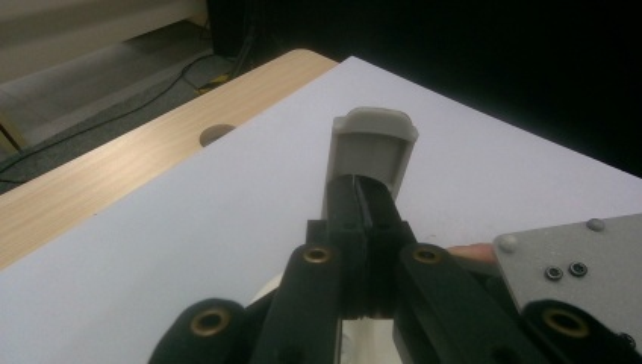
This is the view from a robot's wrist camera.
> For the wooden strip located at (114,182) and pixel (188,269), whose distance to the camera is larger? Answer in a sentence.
Of the wooden strip located at (114,182) and pixel (188,269), the one with the larger depth is the wooden strip located at (114,182).
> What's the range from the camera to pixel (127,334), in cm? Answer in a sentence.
From the viewpoint of this photo, pixel (127,334) is 22.2 centimeters away.
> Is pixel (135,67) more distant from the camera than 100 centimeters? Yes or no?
yes
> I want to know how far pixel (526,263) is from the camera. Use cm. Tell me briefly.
The distance between the lens and pixel (526,263) is 10.8 centimeters.
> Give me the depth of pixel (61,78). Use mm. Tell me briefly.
From the lens, pixel (61,78) is about 1516 millimeters away.
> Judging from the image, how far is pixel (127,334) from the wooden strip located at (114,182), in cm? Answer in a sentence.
Between pixel (127,334) and the wooden strip located at (114,182), the distance is 17.1 centimeters.
